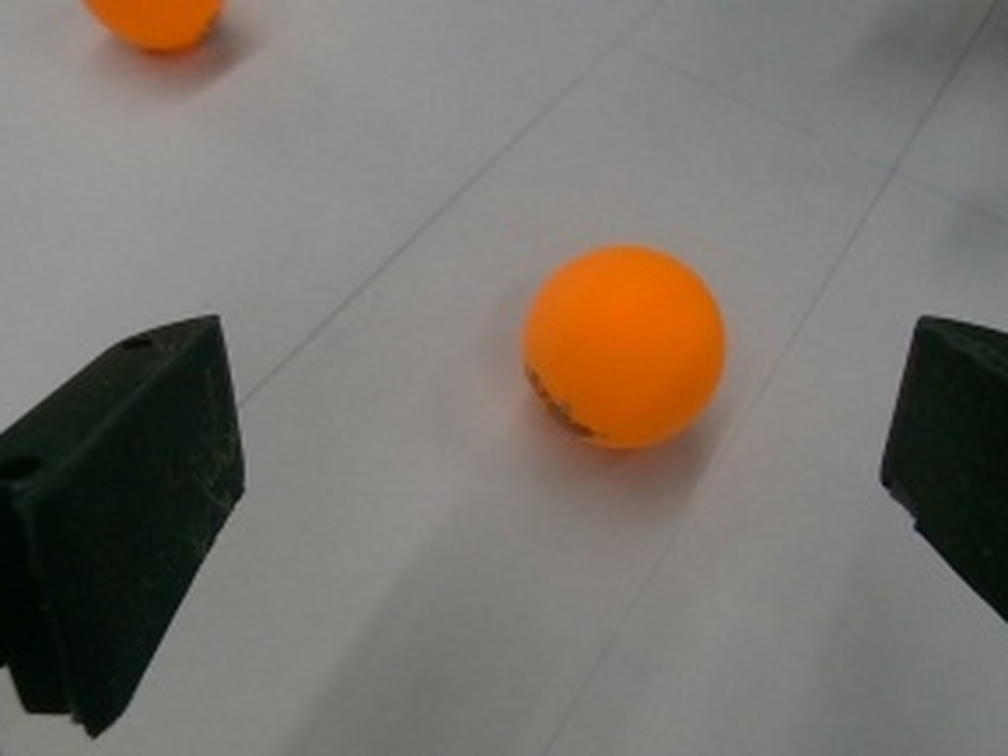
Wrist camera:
For my lab report, what is the width of the orange ball at (624,327)?
3.7 cm.
